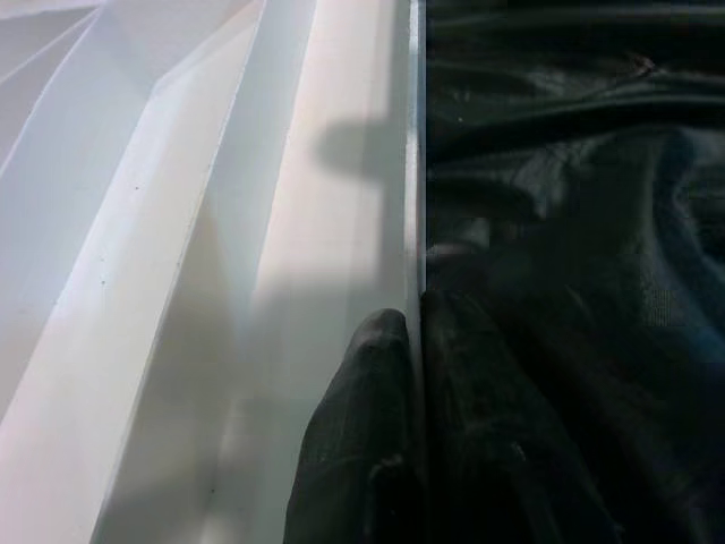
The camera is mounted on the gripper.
The depth at pixel column 113, row 168 is 0.22 m.
In camera coordinates, pixel column 321, row 73 has a depth of 0.21 m.
Relative to the camera, pixel column 250, row 278 sits at a depth of 0.15 m.
Pixel column 279, row 417 lies at roughly 0.12 m from the camera.
Between pixel column 203, row 492 and pixel column 401, row 322, the object deeper in the scene is pixel column 203, row 492.
